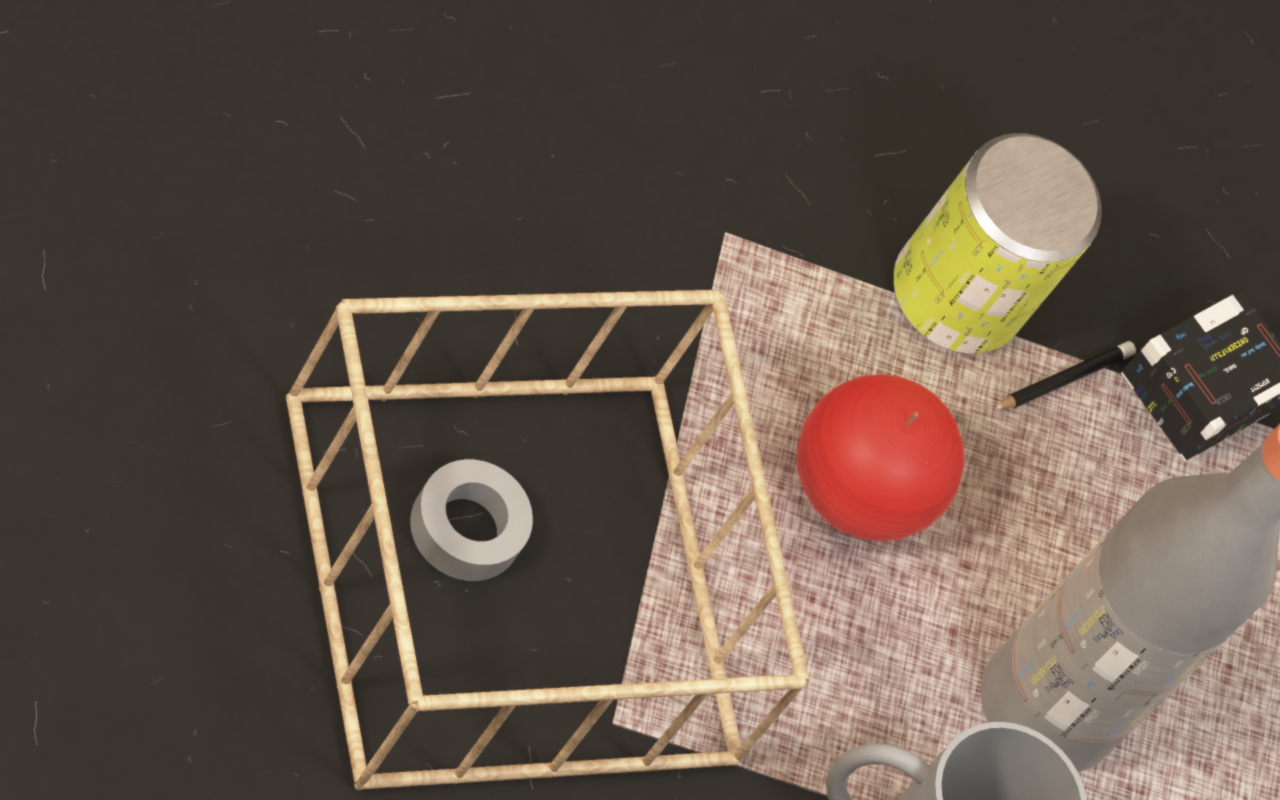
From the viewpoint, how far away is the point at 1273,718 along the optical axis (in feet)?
7.997

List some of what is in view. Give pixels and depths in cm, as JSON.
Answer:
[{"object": "can", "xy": [997, 243], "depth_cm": 238.6}]

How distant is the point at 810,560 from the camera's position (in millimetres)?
2392

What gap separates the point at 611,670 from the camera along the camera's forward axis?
232.9cm

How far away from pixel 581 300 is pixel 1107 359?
34.0cm

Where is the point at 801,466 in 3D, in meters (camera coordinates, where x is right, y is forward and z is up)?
(0.080, 2.375, -0.033)

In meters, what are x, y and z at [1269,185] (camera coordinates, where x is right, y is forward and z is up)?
(0.343, 2.595, 0.117)

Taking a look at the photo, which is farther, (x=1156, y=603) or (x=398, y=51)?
(x=398, y=51)

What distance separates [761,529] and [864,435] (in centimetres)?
8.1

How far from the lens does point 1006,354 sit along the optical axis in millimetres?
2487

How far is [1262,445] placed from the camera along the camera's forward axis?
2163 millimetres

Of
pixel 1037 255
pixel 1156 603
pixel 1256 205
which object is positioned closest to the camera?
pixel 1156 603

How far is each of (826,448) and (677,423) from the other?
8.9cm

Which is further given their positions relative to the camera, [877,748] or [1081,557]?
[1081,557]

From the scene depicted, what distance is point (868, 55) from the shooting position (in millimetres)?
2548

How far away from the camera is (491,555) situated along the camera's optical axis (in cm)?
231.3

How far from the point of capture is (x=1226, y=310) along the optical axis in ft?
8.188

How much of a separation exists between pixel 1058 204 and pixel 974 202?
4.5 cm
